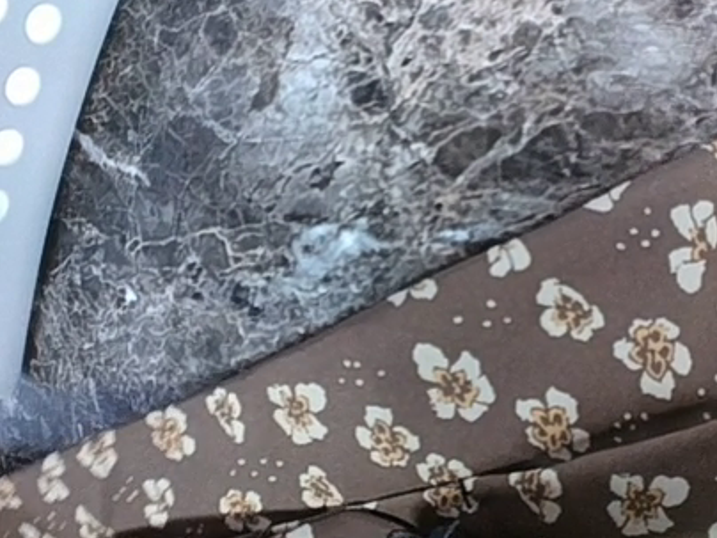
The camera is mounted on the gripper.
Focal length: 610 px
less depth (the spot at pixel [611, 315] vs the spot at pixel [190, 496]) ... spot at pixel [611, 315]
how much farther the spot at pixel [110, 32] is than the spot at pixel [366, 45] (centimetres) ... 4
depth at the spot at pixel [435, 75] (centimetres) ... 10
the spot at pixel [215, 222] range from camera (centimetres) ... 12
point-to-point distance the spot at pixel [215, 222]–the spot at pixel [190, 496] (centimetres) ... 6
